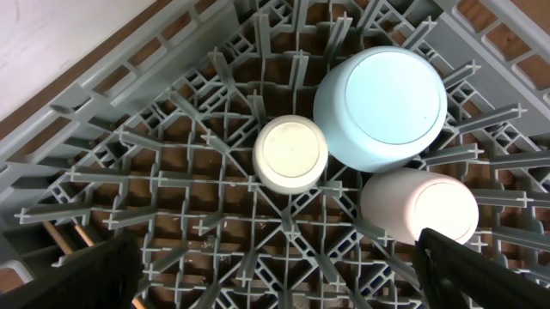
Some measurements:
Is the gap between the fingertips and the small pale blue bowl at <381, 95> smaller than 0.1 metres?
no
Is the gap between the fingertips and the white cup at <415, 200> smaller than 0.39 metres?
yes
